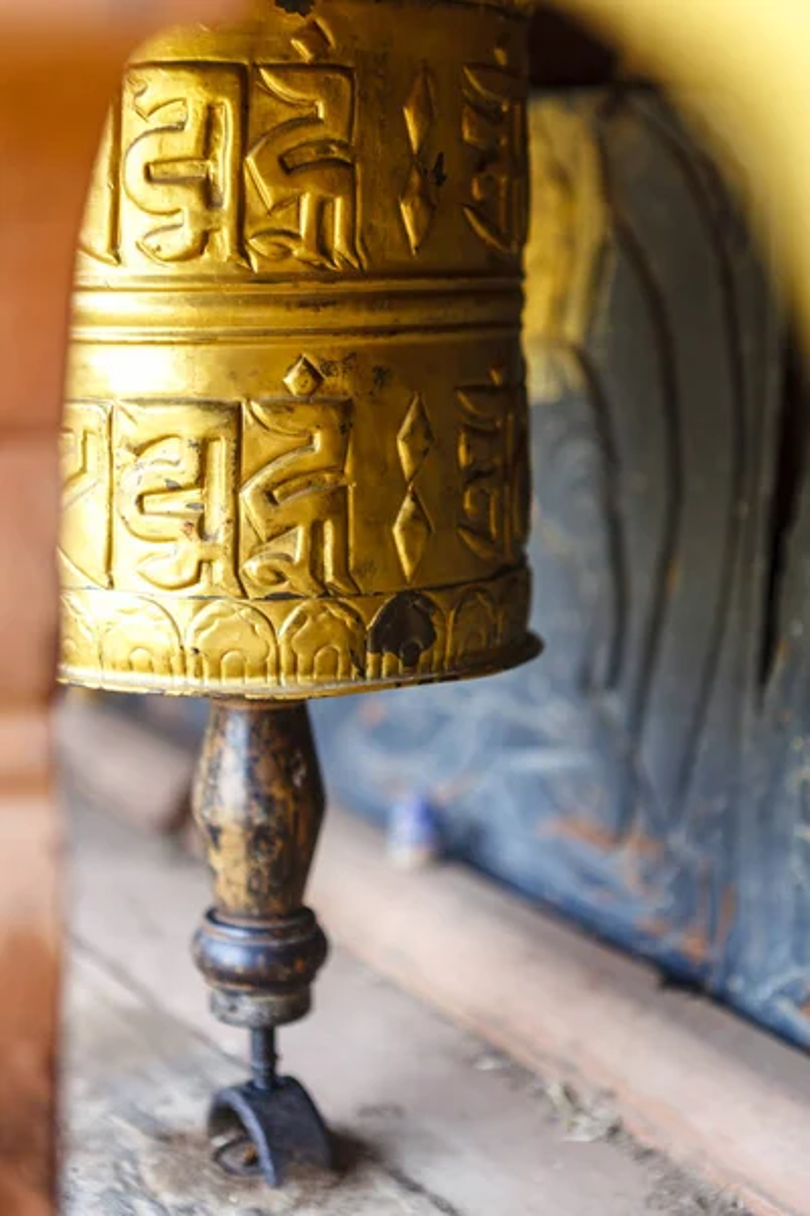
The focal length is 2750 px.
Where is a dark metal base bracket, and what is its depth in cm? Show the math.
Location: (268, 1121)
Opposite edges: (252, 1034), (282, 1182)
Span in the image = √((282 - 252)² + (1182 - 1034)²) = 151 px
True span ≈ 5.5 cm
Depth = focal length × true span / span in the image = 2750 × 5.5 / 151 = 100.2 cm
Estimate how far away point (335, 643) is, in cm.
90.5
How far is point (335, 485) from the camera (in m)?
0.897
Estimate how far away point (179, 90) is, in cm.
87.6
